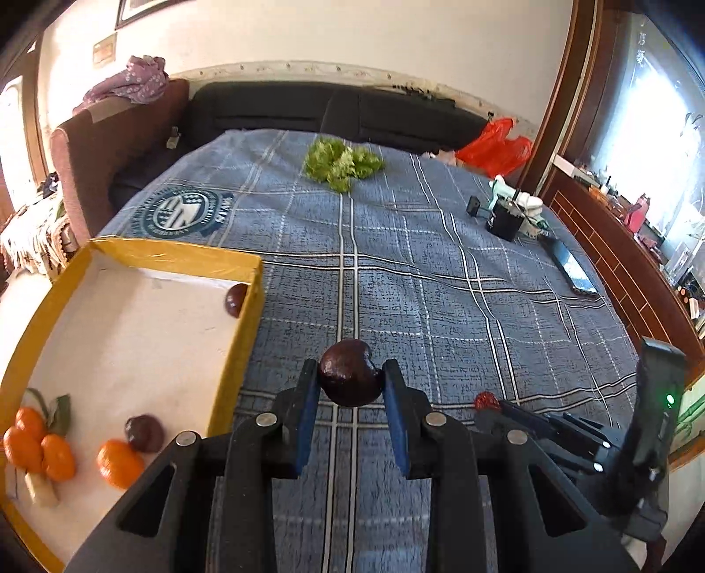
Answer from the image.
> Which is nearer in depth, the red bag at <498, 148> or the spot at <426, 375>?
The spot at <426, 375>.
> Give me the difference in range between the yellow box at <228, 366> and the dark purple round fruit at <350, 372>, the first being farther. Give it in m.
0.041 m.
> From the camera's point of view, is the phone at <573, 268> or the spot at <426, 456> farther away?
The phone at <573, 268>.
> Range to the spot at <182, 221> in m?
0.290 m.
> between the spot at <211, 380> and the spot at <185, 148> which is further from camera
The spot at <185, 148>.
